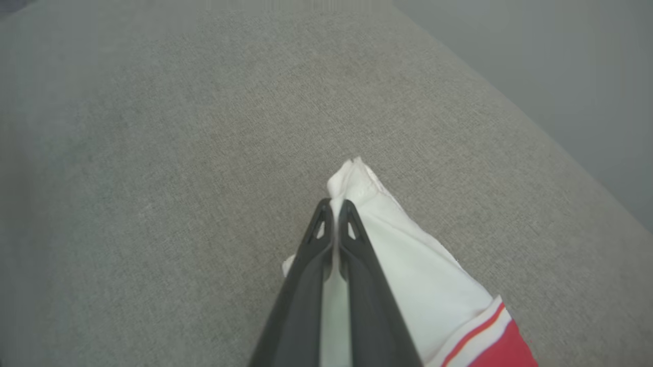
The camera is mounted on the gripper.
[request] camera to the spot at (421,129) distance pls
(in cm) Round it. Use a full sentence.
[reply] From where the picture was taken, the spot at (421,129) is about 22 cm away.
[request] Depth of the spot at (544,303) from the viewer (cm)? Round it. Use a full sentence.
[reply] Relative to the camera, the spot at (544,303) sits at a depth of 17 cm.
[request] I need the actual distance from the spot at (421,129) to the spot at (544,303), not the on-screen one. (in cm) Round it. Use a full sentence.
[reply] Measured point to point, the spot at (421,129) and the spot at (544,303) are 16 cm apart.
[request] Can you tell how far the spot at (476,209) is from the camera (cm)? Round it. Use a full sentence.
[reply] Looking through the camera, the spot at (476,209) is about 19 cm away.
[request] In this image, which is closer: the spot at (236,330) or the spot at (54,208)? Use a full sentence.
[reply] Comparing how far the spot at (236,330) and the spot at (54,208) are from the camera, the nearer is the spot at (236,330).
[request] How far is the spot at (236,330) to the spot at (340,139) (cm)? Round it. Use a full sentence.
[reply] The vector from the spot at (236,330) to the spot at (340,139) has a length of 15 cm.
